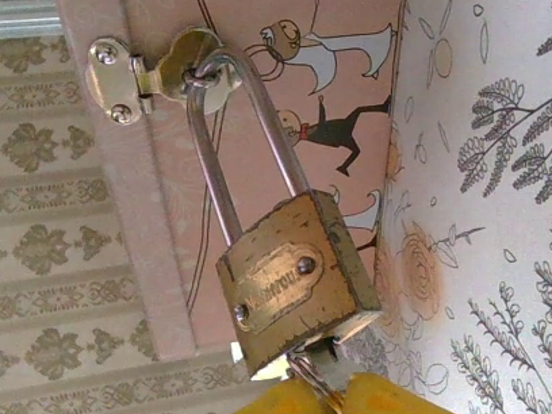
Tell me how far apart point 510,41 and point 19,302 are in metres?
0.77

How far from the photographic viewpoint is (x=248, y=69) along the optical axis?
12.6 centimetres

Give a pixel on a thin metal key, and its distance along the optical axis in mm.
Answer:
(315, 374), 90 mm

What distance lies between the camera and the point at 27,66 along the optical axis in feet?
2.52

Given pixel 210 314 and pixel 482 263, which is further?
pixel 210 314

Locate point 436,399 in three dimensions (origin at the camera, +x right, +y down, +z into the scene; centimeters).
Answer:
(4.8, 5.8, 15.4)

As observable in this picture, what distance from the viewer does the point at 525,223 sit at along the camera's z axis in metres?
0.10

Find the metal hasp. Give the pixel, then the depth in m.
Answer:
[126, 79], 0.138 m

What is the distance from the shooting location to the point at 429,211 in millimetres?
141

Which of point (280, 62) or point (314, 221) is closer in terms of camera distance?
point (314, 221)

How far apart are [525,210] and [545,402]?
0.04 meters

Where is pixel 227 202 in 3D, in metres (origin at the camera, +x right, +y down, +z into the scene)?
(-0.011, -0.001, 0.121)

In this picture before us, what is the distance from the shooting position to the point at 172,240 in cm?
17.6

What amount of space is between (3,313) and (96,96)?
27.33 inches

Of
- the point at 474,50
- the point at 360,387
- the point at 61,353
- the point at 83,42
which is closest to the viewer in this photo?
the point at 360,387

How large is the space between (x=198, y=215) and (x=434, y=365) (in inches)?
3.41

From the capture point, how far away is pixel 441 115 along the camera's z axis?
126 millimetres

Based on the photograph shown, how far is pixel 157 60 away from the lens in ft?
0.46

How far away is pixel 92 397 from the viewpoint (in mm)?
735
